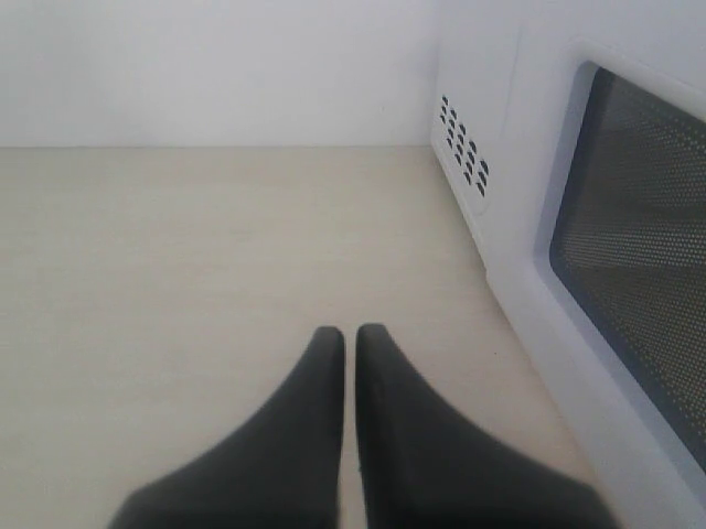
How far does the surface at (536, 72) lie from the point of view of this shot? Answer: ~33.1 centimeters
What's the camera's distance to the surface at (535, 159)? Answer: ~33.4 centimeters
What is the depth value of the surface at (100, 462)? Answer: ~29.0 centimeters
How much distance separates the camera from the surface at (521, 62)? Answer: ~35.9 centimeters
How far back from the lens is the surface at (669, 277)? Answer: ~23.9 centimeters
Estimate how far from the lens the surface at (128, 431) is. Answer: ~30.7 centimeters
In three-dimensional space, how far apart are the surface at (55, 34) and the surface at (521, 62)? Answer: ~47.9 centimeters
